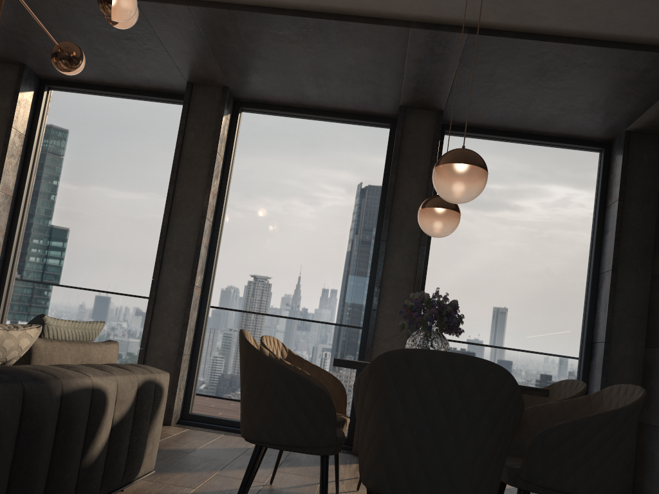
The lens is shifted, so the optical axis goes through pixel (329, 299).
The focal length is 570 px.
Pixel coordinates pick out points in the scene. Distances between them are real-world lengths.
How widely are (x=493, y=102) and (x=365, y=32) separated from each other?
4.38 feet

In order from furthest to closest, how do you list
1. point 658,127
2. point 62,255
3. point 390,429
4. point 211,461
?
point 62,255, point 658,127, point 211,461, point 390,429

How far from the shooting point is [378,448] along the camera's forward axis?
1.68 meters

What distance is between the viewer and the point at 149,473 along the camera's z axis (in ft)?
9.19

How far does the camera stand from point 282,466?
3791 millimetres

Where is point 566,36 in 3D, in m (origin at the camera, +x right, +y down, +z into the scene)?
(1.55, -1.72, 3.72)

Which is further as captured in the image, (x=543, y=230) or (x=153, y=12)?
(x=543, y=230)

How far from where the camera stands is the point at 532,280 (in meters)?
5.01

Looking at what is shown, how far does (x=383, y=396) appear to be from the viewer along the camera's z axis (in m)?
1.66

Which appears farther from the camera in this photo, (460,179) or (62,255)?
(62,255)

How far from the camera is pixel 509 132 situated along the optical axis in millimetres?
5122

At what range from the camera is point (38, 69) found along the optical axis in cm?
528

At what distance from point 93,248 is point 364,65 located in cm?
295

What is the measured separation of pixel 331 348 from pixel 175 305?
1413mm

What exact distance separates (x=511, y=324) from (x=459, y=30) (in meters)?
2.45

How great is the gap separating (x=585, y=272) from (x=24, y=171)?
206 inches

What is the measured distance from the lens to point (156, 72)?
4.99 metres

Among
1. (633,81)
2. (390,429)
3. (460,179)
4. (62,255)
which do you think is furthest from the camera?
(62,255)

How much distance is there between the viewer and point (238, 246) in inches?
205

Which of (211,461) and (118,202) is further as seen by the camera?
(118,202)

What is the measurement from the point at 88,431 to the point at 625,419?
1.97 metres

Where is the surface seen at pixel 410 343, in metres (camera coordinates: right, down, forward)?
(0.39, 0.21, 2.72)

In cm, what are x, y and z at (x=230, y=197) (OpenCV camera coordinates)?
(-92, -94, 526)
